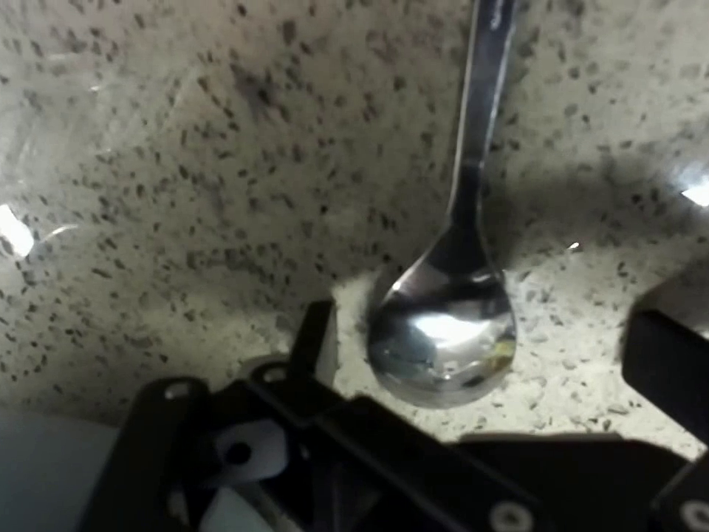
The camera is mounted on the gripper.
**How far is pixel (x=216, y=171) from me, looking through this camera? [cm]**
14.3 centimeters

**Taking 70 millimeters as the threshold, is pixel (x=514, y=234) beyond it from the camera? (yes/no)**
yes

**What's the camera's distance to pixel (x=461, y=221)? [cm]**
13.8 centimeters

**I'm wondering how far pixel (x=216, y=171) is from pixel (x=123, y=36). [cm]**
3.7 centimeters

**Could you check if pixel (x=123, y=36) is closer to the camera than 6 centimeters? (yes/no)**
no

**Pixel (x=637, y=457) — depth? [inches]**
3.6 inches

